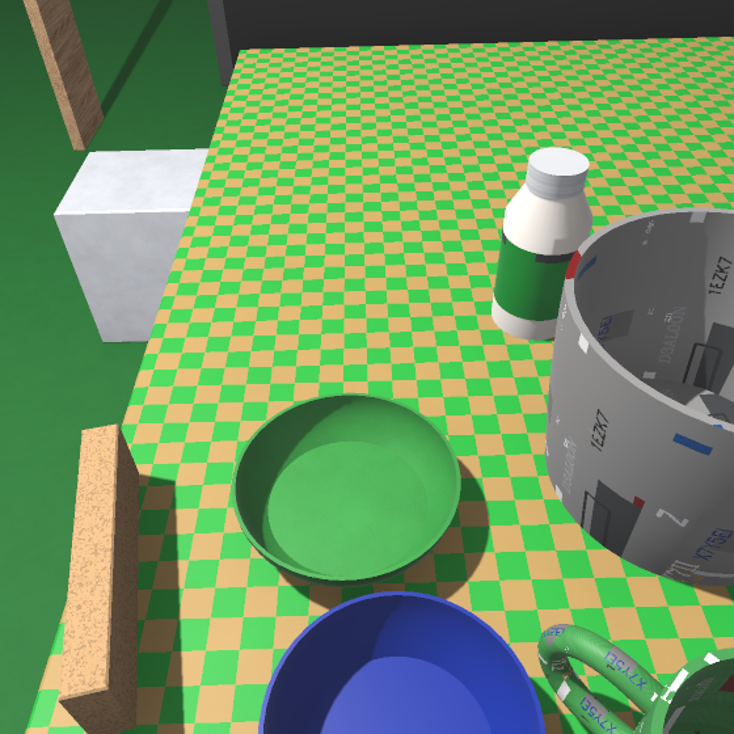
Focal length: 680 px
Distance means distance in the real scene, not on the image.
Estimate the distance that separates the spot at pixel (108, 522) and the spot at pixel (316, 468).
About 0.100 m
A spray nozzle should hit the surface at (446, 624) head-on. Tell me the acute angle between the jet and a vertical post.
About 71 degrees
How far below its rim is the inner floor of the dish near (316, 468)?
About 0.021 m
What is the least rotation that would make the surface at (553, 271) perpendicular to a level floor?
About 0 degrees
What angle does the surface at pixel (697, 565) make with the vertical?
About 7 degrees
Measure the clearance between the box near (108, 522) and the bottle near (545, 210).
About 0.218 m
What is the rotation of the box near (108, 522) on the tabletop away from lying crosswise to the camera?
About 77 degrees
